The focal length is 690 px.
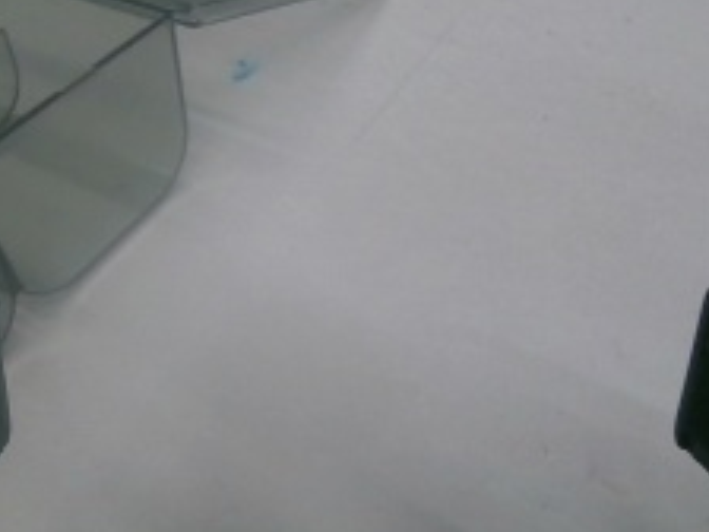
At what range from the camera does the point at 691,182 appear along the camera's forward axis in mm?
187

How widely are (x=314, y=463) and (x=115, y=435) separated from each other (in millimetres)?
39

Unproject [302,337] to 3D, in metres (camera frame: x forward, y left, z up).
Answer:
(0.147, 0.011, -0.015)

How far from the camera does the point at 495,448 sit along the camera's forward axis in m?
0.132

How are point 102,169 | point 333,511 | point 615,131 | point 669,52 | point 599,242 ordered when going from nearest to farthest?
point 333,511 < point 102,169 < point 599,242 < point 615,131 < point 669,52

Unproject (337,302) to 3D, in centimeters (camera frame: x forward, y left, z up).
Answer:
(15.3, 0.4, -0.8)

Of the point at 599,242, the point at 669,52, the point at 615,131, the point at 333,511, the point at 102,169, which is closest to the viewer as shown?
the point at 333,511

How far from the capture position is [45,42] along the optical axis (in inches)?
6.83

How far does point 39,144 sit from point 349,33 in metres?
0.128

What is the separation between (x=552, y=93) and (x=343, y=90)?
6.1 cm

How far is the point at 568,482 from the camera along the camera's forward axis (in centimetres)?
12.8

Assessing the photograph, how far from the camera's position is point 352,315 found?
15.1 centimetres

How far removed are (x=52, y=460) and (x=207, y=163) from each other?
0.089 m

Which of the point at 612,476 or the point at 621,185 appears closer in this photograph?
the point at 612,476

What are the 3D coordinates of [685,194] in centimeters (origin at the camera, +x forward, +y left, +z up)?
(18.3, -8.3, 1.8)

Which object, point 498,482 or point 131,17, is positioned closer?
point 498,482

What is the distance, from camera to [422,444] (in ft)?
0.431

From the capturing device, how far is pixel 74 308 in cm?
14.8

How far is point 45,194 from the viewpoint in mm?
136

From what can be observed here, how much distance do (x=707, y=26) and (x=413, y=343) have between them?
0.167 metres

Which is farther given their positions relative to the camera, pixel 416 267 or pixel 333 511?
pixel 416 267

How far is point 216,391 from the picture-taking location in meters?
0.137

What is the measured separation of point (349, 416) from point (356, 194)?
64mm
